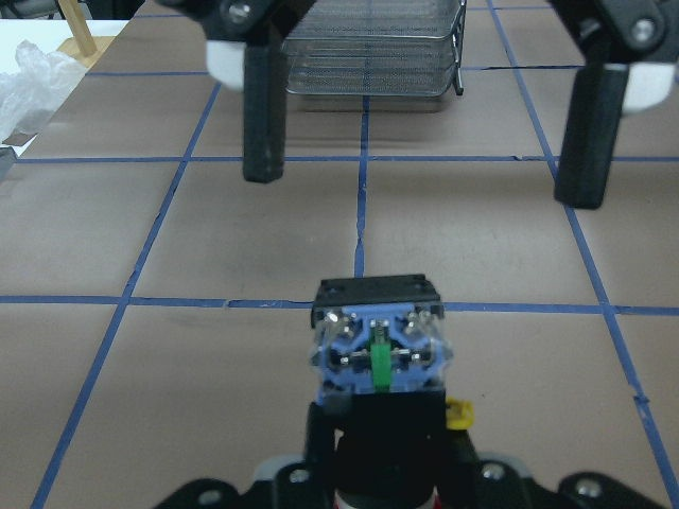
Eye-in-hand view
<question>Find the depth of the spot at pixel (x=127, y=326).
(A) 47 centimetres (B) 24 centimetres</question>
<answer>A</answer>
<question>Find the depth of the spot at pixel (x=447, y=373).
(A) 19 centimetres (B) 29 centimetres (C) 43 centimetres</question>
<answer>C</answer>
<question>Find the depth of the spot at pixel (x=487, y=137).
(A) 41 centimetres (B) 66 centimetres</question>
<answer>B</answer>
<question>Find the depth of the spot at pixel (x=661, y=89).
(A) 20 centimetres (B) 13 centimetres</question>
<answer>B</answer>
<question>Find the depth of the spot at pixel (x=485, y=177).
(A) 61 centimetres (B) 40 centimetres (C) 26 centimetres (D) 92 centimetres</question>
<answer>A</answer>
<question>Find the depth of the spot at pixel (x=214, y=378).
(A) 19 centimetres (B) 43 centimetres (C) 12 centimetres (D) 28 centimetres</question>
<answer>B</answer>
